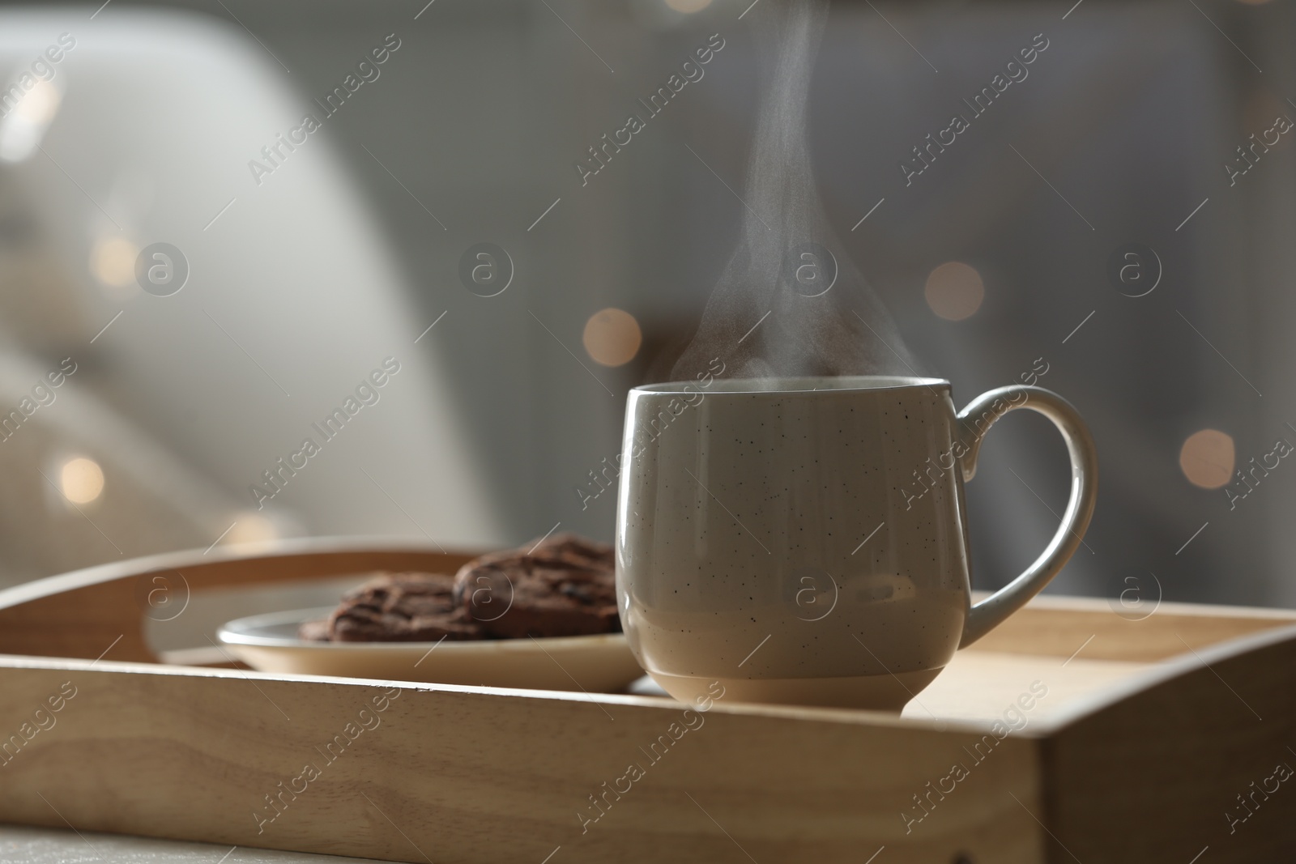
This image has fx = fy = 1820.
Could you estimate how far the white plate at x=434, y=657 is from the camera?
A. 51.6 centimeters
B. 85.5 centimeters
A
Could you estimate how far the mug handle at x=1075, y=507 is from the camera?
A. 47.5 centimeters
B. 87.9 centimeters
A
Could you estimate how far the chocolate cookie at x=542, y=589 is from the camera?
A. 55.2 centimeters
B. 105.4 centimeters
A
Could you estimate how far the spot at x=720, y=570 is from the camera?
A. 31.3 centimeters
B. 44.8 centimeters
B
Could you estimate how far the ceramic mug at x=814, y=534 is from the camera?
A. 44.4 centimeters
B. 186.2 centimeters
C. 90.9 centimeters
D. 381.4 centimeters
A
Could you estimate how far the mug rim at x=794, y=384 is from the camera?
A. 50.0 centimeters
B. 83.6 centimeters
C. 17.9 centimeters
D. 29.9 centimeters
A
